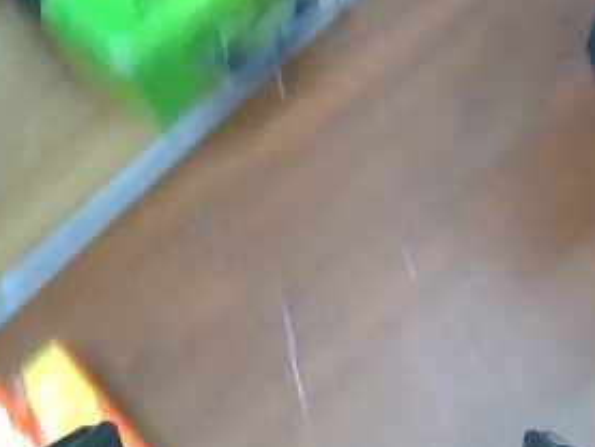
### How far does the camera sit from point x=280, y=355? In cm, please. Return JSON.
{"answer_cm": 31.8}

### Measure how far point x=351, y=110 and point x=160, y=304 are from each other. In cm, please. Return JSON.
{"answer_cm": 11.1}

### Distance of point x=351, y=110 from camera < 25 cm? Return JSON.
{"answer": false}

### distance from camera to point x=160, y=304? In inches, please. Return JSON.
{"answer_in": 13.1}

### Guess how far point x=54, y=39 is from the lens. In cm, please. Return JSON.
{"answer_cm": 33.8}

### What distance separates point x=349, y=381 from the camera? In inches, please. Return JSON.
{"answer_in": 12.3}

